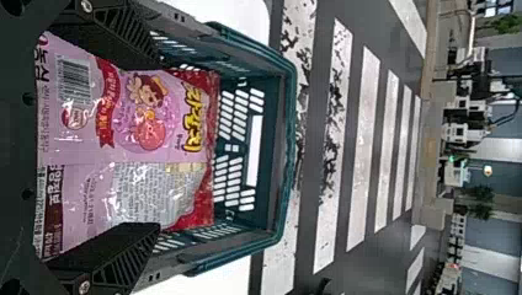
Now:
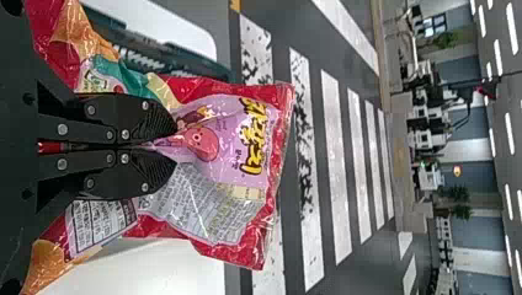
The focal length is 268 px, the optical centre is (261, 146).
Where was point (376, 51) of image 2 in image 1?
[426, 29]
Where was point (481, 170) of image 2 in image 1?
[512, 172]
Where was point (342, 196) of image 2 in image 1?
[364, 183]
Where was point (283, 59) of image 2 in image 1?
[326, 31]
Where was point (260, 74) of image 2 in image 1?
[299, 46]
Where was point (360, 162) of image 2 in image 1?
[387, 151]
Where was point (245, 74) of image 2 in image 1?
[284, 44]
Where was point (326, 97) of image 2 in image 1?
[365, 78]
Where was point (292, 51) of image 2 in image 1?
[337, 22]
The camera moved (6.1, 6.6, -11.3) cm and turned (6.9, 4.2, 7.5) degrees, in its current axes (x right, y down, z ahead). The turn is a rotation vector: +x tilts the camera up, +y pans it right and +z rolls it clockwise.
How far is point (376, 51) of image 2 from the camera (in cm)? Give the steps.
In image 1: (426, 29)
Lens distortion: small
Without the rotation = (426, 29) rotated by (-6.9, -4.2, -7.5) degrees = (380, 52)
Disparity in x = 380 − 376 = 4 px, too small to triangulate
Estimated depth ≈ 595.6 cm
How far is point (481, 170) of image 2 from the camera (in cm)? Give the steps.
In image 1: (512, 172)
Lens distortion: small
Without the rotation = (512, 172) rotated by (-6.9, -4.2, -7.5) degrees = (483, 172)
Disparity in x = 483 − 481 = 2 px, too small to triangulate
Estimated depth ≈ 1165.9 cm
